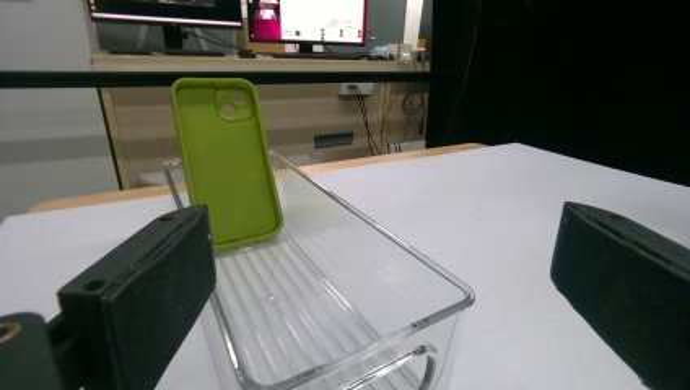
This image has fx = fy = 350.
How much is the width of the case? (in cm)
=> 7.5 centimetres
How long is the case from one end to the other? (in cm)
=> 15.5 centimetres
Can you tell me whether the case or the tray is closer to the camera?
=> the tray
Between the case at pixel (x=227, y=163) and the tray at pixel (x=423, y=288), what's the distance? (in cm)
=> 22.0 centimetres
